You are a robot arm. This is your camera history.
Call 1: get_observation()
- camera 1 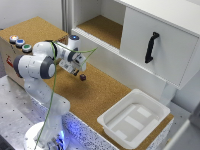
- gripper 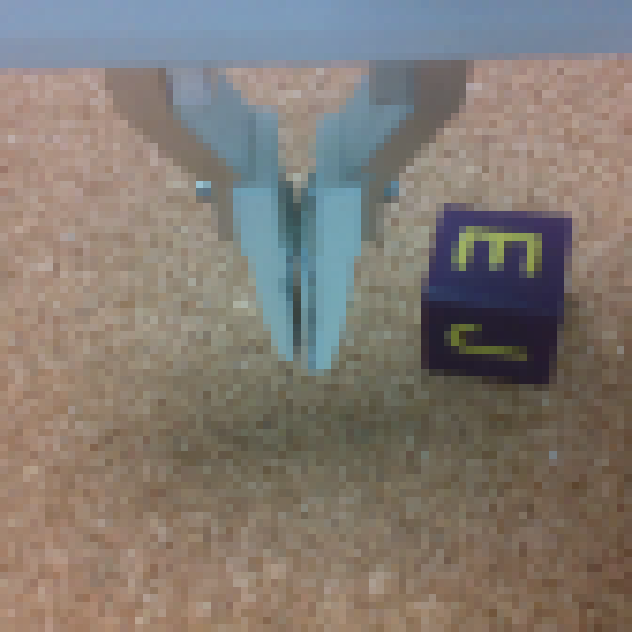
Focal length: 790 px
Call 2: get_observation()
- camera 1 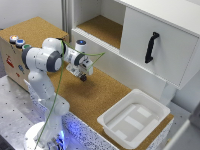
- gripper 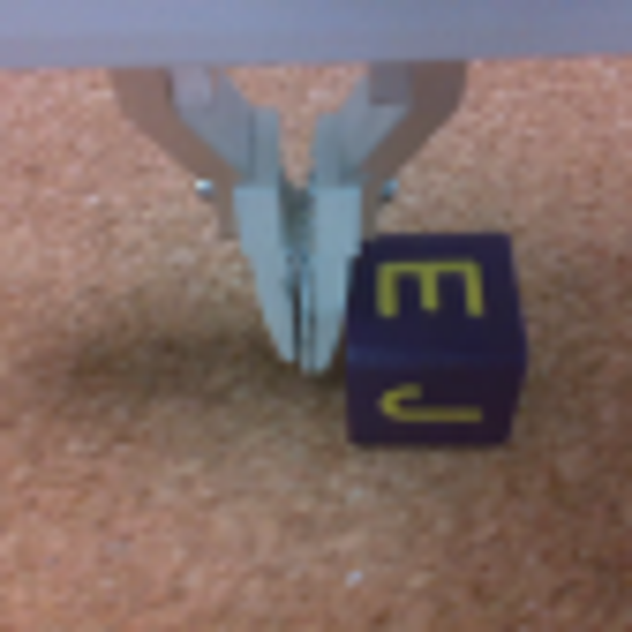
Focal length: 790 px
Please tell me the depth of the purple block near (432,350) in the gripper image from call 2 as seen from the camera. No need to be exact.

16cm

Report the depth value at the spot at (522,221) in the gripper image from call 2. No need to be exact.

22cm

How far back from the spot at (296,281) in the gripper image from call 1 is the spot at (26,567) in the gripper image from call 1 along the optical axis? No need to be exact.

4cm

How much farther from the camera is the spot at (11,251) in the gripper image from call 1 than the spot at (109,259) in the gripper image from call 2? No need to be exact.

6cm

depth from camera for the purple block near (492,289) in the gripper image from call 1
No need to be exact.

20cm

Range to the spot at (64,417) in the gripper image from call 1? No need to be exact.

23cm

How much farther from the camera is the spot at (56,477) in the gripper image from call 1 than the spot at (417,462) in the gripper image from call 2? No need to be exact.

5cm

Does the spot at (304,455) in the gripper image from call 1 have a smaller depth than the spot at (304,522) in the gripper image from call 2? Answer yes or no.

no

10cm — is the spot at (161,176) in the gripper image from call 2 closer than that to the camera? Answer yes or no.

no

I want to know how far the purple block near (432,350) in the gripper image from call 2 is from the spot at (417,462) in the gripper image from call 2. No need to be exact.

3cm

